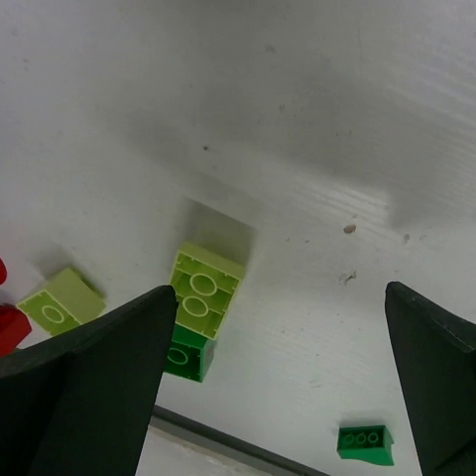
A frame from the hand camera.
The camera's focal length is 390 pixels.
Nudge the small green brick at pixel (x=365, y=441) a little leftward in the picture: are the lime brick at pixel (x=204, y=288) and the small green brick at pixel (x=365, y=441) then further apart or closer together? Closer together.
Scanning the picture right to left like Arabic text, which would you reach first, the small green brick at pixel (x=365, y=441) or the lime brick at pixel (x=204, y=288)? The small green brick.
